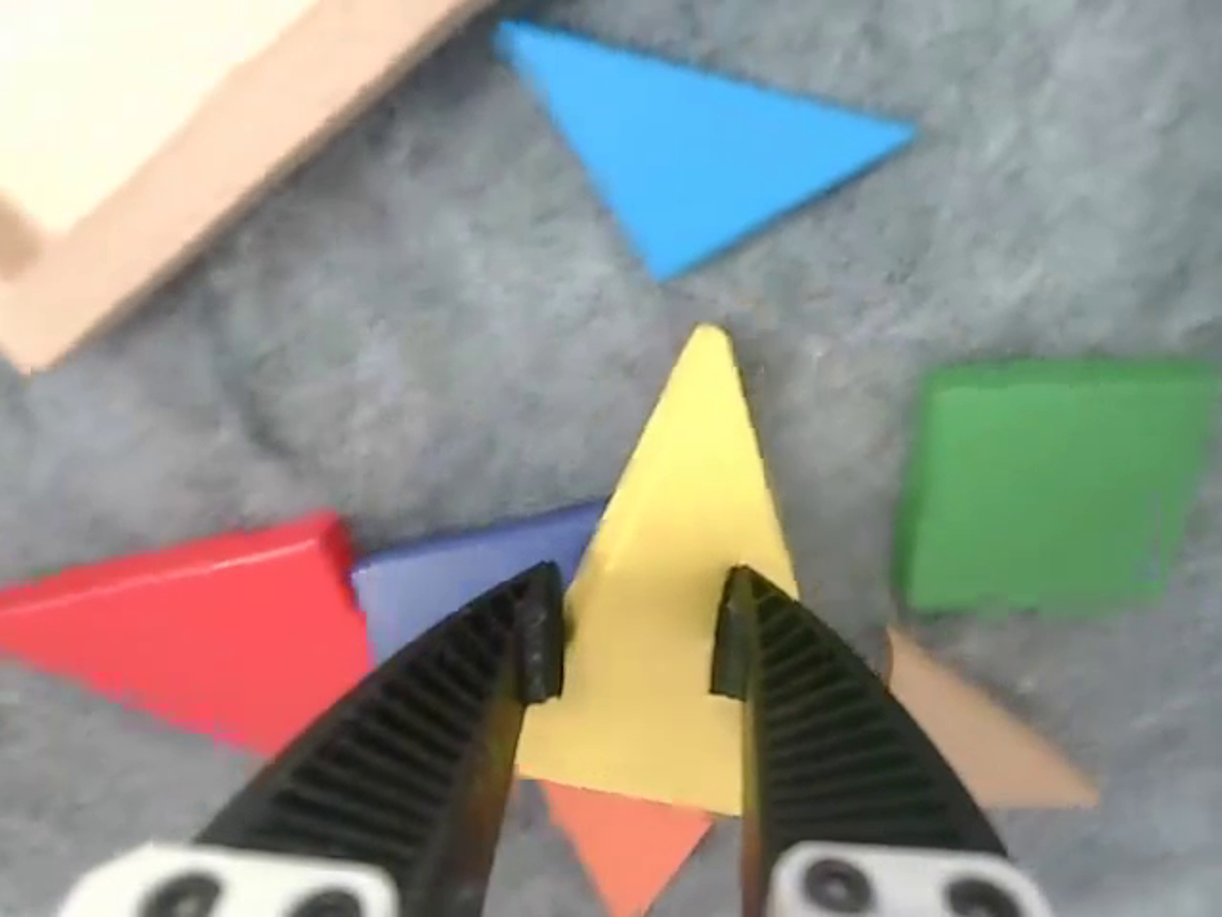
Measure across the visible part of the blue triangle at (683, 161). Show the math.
Physical size ≈ 2.5 cm
Edges: (654, 276), (707, 73)
Size in the image = √((707 - 654)² + (276 - 73)²) = 210 px
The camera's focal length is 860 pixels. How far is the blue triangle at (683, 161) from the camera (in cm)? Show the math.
Depth = focal length × physical size / size in the image = 860 × 2.5 / 210 = 10.2 cm
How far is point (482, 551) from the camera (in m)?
0.134
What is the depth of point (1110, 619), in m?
0.142
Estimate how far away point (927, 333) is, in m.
0.123
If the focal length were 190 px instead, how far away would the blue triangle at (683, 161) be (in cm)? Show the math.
Depth = focal length × physical size / size in the image = 190 × 2.5 / 210 = 2.3 cm
